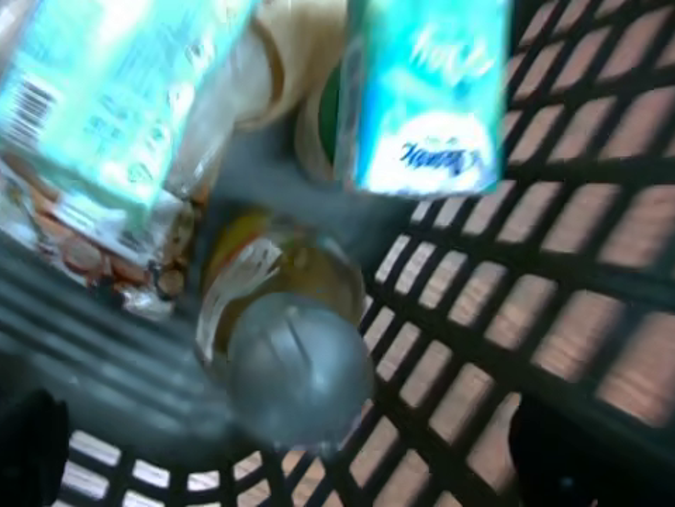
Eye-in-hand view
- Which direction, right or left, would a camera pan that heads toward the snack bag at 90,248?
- Left.
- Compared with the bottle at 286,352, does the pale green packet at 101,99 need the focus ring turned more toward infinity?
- Yes.
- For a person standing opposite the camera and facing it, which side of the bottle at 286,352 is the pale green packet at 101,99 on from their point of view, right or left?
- Right.
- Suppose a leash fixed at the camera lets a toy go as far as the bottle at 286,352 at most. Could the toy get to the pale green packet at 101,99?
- No.
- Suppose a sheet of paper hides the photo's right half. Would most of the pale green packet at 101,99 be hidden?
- No.
